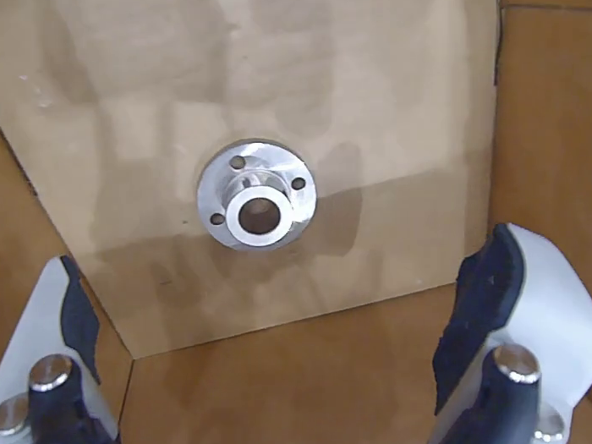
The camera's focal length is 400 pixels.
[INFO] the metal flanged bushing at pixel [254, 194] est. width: 56 millimeters
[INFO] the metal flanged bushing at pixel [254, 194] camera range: 171 millimeters
